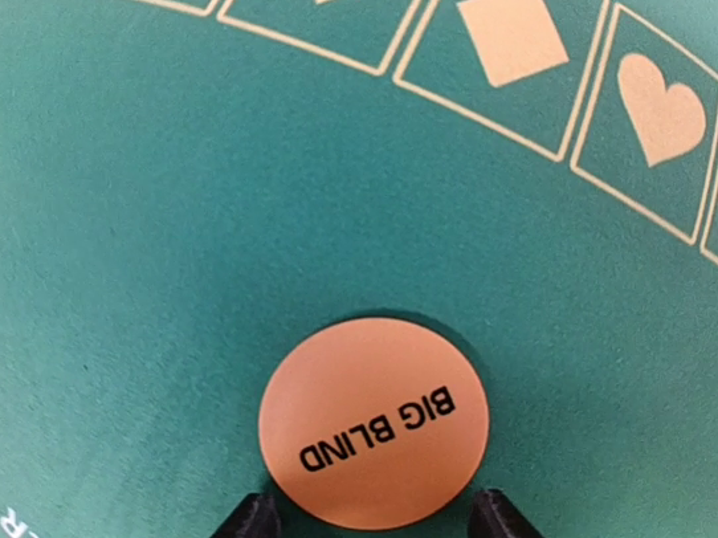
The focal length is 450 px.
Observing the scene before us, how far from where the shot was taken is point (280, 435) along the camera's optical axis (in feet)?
0.293

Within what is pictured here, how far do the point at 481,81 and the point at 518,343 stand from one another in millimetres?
60

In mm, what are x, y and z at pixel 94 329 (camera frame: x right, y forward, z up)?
(-62, 92, -14)

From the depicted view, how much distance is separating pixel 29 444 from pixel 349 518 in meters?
0.086

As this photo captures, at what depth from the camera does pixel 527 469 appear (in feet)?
0.310

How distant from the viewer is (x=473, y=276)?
94 mm

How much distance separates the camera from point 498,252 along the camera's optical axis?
3.71 inches

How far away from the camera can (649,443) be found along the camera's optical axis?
0.313ft

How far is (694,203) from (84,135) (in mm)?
157

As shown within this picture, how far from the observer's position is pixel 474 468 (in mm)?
90

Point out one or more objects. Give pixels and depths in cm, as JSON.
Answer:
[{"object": "orange button", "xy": [374, 422], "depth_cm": 8.9}]

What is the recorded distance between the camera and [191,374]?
92 mm

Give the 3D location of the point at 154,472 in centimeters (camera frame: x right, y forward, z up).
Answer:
(-4.9, 9.2, -4.8)

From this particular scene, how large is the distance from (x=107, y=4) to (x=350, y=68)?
6.9 centimetres

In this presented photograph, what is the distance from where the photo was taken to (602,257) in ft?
0.311
